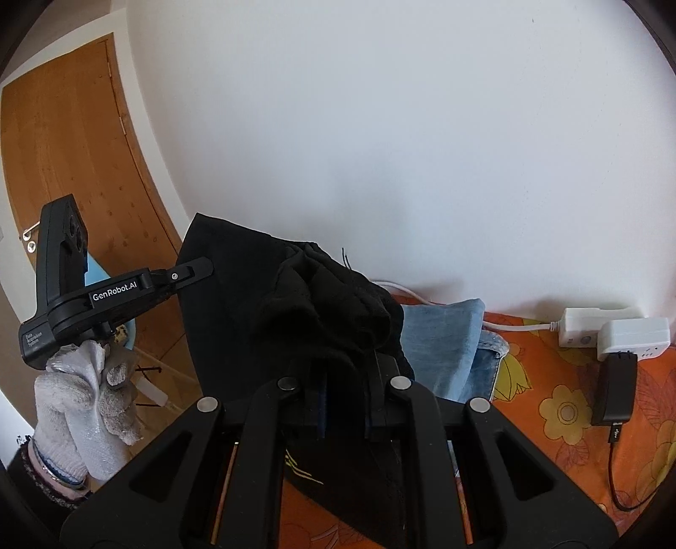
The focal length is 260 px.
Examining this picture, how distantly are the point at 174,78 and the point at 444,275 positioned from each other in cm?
92.1

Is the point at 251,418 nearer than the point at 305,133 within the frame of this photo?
Yes

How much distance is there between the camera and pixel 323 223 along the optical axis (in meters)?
0.456

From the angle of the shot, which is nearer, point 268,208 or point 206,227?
point 206,227

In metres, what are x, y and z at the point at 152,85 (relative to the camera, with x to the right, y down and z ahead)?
(-0.802, -0.775, 0.688)

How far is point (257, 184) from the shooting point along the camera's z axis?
544mm

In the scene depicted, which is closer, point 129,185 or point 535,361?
point 535,361

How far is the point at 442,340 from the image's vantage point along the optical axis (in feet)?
0.840

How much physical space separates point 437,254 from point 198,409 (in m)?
0.319

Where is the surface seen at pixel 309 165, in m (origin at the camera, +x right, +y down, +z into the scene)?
(-0.048, -0.162, 0.395)

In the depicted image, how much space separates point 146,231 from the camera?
3.601 feet

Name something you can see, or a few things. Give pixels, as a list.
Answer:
- black adapter (613, 388)
- black pants (262, 320)
- wooden door (72, 160)
- orange flowered bed cover (561, 405)

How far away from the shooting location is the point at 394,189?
0.315 meters

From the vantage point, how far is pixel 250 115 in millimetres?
420

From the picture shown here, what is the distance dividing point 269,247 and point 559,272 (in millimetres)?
290

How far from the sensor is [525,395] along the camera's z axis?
0.625 ft

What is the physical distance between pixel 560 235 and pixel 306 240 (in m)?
0.444

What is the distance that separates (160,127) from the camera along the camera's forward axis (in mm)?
854
